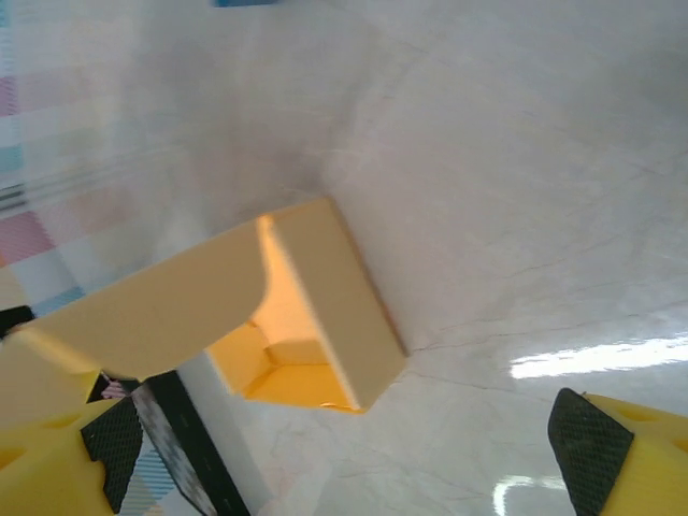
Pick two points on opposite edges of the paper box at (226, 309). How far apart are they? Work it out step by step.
Physical size ≈ 15.2 cm
Endpoints: (42, 317), (382, 303)
Apparent size = √((382 − 42)² + (317 − 303)²) = 340 px
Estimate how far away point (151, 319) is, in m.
0.16
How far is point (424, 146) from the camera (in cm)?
17.1
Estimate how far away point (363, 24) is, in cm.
16.5
